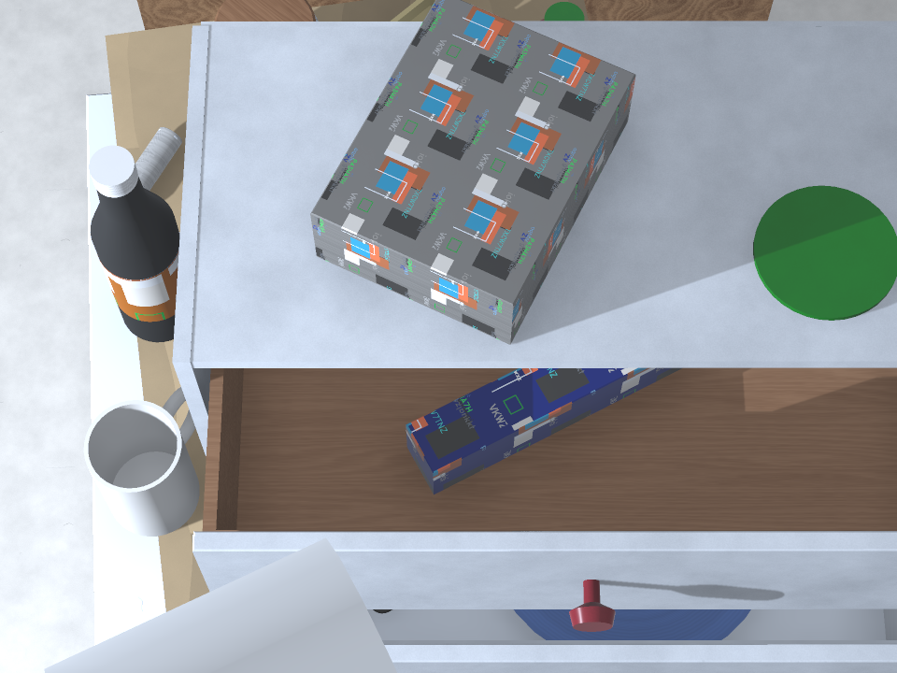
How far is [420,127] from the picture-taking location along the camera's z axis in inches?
44.48

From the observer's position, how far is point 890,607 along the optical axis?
1220 mm

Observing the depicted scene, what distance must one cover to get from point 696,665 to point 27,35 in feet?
5.679

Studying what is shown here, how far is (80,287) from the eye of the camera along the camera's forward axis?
2.520 meters

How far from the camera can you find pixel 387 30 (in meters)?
1.224

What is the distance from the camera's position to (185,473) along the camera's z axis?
1.354m

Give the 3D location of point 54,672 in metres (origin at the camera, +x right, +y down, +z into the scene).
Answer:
(-0.134, 0.114, 0.654)

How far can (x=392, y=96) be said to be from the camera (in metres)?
1.138

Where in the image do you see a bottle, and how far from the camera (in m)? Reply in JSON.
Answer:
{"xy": [135, 245], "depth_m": 1.327}

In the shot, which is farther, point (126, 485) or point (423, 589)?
point (126, 485)

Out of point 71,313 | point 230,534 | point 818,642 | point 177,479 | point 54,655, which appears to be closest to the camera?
point 230,534

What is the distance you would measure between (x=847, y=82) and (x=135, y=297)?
52.8 cm

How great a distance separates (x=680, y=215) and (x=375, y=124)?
19.6 centimetres

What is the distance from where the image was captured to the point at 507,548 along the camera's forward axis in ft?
3.625

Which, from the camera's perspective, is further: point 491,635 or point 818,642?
point 491,635

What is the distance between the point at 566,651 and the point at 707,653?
0.090m

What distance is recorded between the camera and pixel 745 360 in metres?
1.136

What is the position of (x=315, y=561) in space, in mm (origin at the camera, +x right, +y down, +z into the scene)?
(-46, 77, 662)
